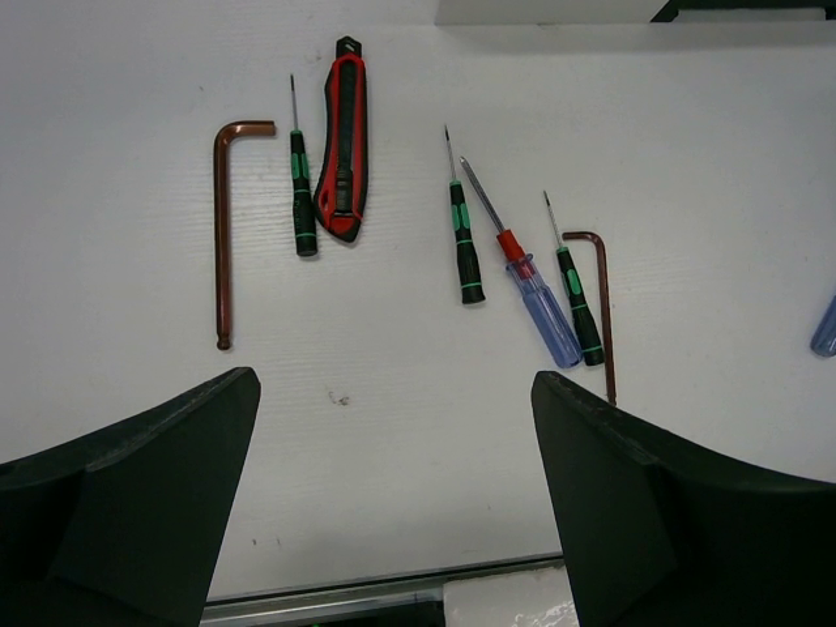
Would the fingers be to the left of the blue screwdriver at pixel (541,303) in this picture? Return a boolean.
=> true
Is the gripper located right or left of the green screwdriver at pixel (581,316) in the camera view?
=> left
For the blue screwdriver at pixel (541,303), the stationary target, which direction must the copper hex key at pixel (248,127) be moved horizontally in the image?
=> right
If someone slid the copper hex key over to the green screwdriver at pixel (581,316), would it travel up or down in the frame?
=> down
Vertical direction only, in the image: which way is the blue screwdriver at pixel (541,303) from the copper hex key, up or down?
=> down
